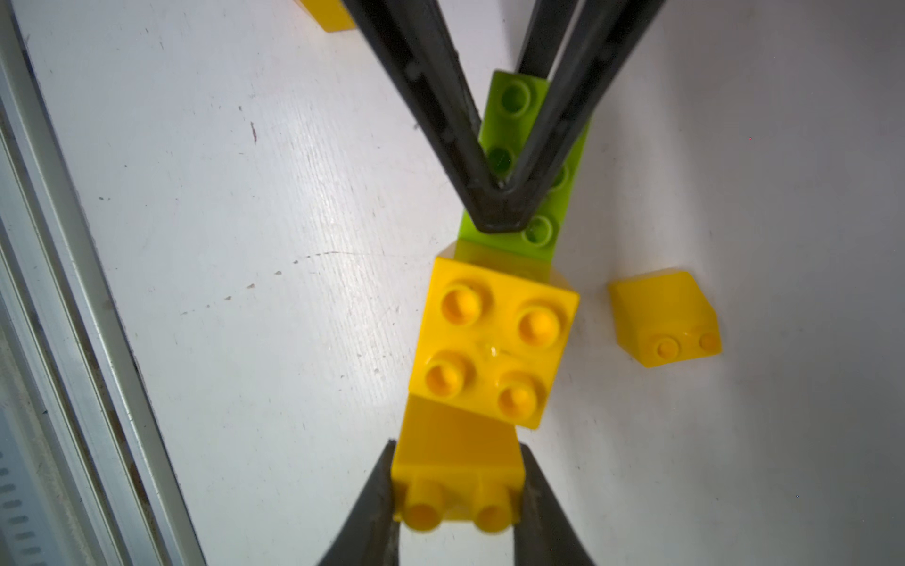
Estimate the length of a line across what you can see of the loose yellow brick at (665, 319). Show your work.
Physical size ≈ 4.0 cm
Opposite edges: (656, 272), (673, 362)
Apparent size = √((673 − 656)² + (362 − 272)²) = 92 px
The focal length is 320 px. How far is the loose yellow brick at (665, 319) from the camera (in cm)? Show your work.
Distance from the camera = focal length × physical size / apparent size = 320 × 4.0 / 92 = 13.9 cm
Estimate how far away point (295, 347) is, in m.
0.18
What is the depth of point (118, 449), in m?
0.20
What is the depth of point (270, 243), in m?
0.18
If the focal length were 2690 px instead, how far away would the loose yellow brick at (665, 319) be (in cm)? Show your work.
Distance from the camera = focal length × physical size / apparent size = 2690 × 4.0 / 92 = 117.0 cm
